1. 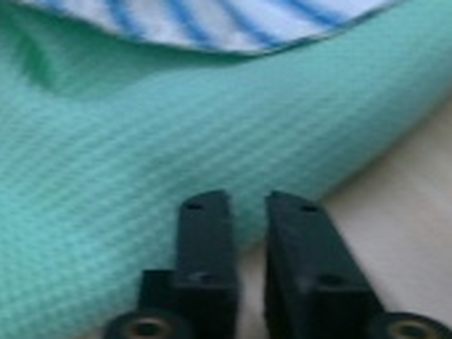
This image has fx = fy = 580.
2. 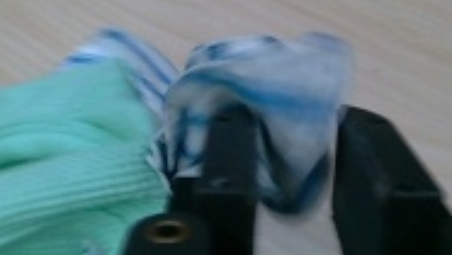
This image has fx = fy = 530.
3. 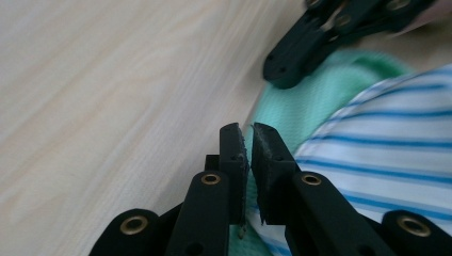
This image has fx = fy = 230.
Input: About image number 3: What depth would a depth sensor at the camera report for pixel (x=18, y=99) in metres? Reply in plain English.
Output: About 0.153 m from the camera.
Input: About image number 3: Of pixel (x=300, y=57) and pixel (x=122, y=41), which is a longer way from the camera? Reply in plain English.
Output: Pixel (x=122, y=41) sits farther back.
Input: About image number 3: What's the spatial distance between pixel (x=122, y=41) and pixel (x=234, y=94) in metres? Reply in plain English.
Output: I get 0.098 m.
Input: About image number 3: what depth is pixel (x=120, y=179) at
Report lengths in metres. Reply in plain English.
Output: 0.134 m.
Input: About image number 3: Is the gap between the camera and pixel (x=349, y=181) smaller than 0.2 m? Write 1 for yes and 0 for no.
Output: 1
